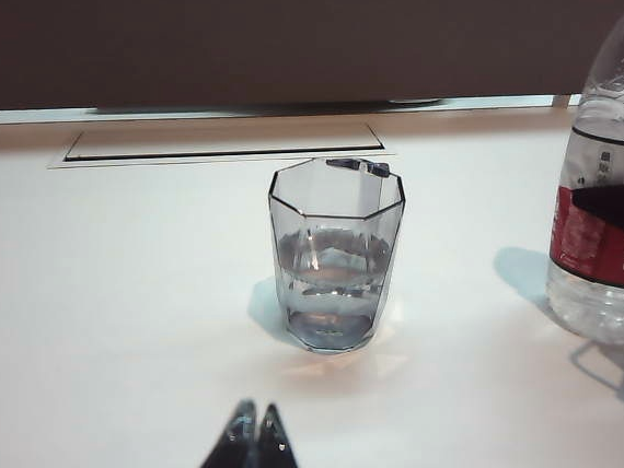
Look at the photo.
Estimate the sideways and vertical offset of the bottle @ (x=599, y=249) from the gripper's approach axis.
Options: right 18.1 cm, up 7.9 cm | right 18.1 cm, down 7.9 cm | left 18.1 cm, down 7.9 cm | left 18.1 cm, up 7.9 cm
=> right 18.1 cm, down 7.9 cm
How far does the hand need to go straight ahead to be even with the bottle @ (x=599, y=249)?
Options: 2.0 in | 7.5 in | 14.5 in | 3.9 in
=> 7.5 in
